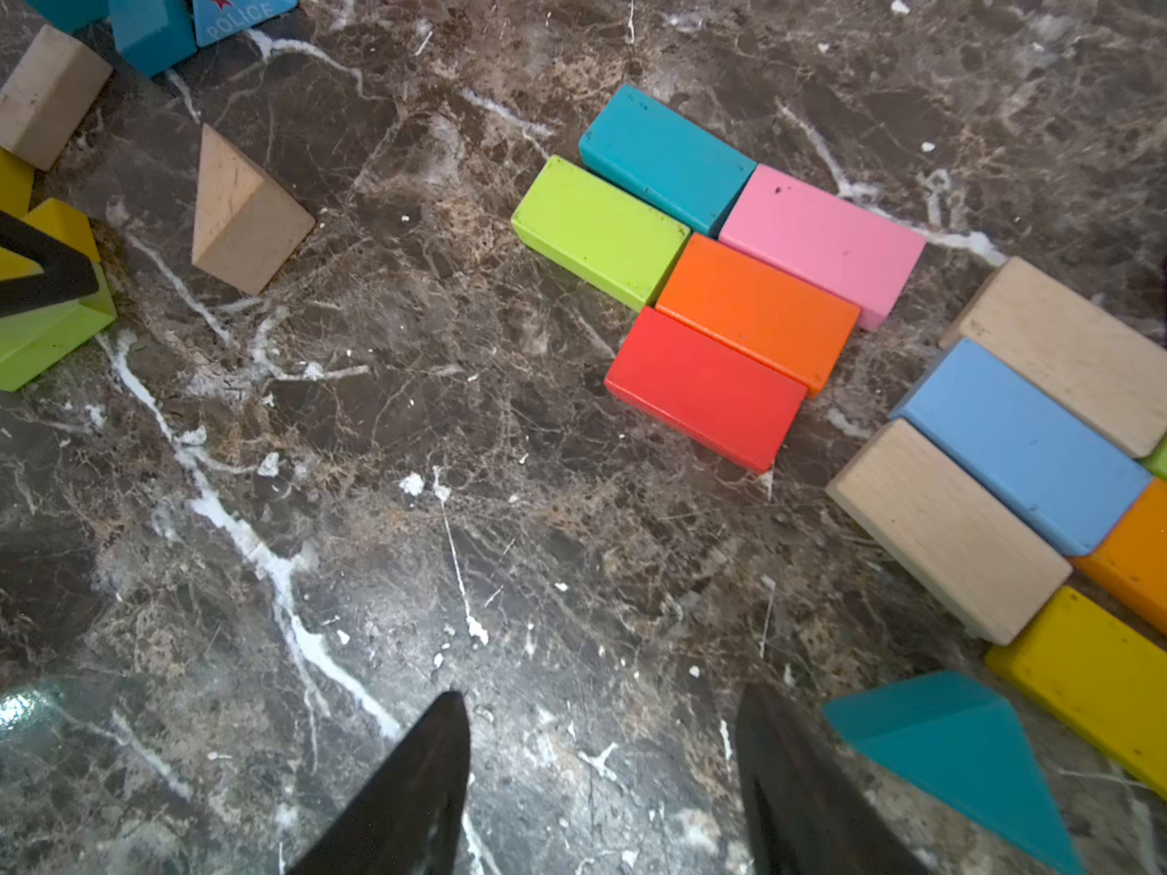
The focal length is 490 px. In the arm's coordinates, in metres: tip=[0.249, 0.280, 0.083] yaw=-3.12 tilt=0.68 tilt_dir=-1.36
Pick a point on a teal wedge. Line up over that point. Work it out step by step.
Teal wedge: at (953, 749)
Where the gripper would land: (640, 642)
Error right in the image ≈ 0.080 m
Error up in the image ≈ -0.016 m
Image right, in the arm's axes = (cos(yaw), sin(yaw)) = (cos(-3.12), sin(-3.12)) = (-1.000, -0.022)
Image up, in the arm's axes = (-sin(yaw), cos(yaw)) = (0.022, -1.000)
Move = error right · image right + error up · image up = 0.080 · (-1.000, -0.022) + (-0.016) · (0.022, -1.000) = (-0.080, 0.014) m
Goal = tip + move = (0.249, 0.280) + (-0.080, 0.014) = (0.169, 0.294) m
Length of the move = √((-0.080)² + 0.014²) = 0.081 m
Lined up before the move (within 0.02 m)? 0.081 ≥ 0.02, so no
